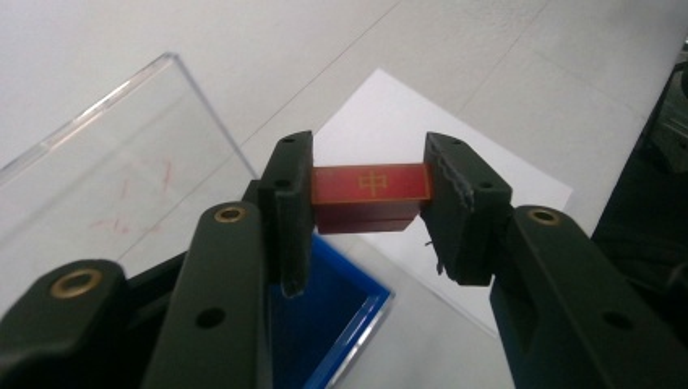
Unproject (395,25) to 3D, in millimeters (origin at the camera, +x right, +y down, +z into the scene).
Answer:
(40, -129, 266)

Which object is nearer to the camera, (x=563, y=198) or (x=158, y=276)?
(x=158, y=276)

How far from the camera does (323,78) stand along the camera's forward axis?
0.786 ft

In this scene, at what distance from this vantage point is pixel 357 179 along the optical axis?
0.335 ft

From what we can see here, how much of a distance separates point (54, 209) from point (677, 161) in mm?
1407

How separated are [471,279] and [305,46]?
214 mm

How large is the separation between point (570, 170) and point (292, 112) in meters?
0.183

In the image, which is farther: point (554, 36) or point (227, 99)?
point (554, 36)

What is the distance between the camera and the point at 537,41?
0.894ft

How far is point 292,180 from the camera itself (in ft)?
0.275

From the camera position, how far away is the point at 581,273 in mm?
61

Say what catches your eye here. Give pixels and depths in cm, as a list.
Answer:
- small red block (370, 195): 10.1 cm
- blue tray (325, 312): 16.5 cm

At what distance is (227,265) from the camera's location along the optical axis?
63 mm

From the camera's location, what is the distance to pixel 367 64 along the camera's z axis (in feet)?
0.814

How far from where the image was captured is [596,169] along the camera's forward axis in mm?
227

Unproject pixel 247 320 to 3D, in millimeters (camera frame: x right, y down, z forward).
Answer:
(-14, 19, 52)

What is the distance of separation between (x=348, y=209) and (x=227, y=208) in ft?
0.121

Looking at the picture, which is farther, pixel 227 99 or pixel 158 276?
pixel 227 99
